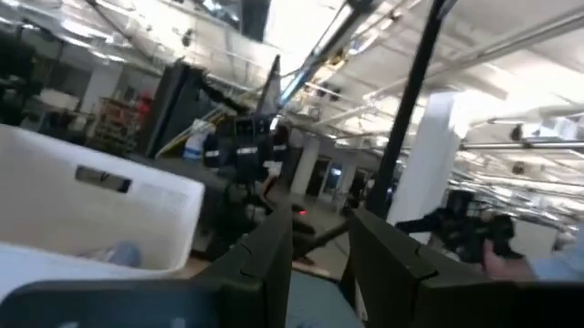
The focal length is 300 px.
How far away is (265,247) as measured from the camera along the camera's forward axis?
7.2 cm

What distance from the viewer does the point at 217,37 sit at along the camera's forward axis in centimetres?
463.3

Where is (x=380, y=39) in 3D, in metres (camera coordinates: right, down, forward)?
(1.021, -1.521, 3.510)

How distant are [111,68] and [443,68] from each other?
4.558m

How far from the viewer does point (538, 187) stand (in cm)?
448.6

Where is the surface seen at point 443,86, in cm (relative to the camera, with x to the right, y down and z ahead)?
(191.9, -103.9, 377.1)

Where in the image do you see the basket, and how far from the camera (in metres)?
(91, 210), 0.460 metres

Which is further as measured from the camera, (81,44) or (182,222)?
(81,44)

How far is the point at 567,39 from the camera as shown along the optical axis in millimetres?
2586

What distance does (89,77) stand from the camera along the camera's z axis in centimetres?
425.5

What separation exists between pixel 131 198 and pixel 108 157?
0.073 m

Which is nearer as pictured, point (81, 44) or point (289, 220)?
point (289, 220)

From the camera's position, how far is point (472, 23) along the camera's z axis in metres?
2.804

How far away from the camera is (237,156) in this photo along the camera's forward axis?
2.056 feet

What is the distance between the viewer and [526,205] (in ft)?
14.876

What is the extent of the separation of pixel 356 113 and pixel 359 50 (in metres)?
1.302

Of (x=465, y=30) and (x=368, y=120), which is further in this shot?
(x=368, y=120)

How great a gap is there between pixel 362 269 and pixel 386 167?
788 mm
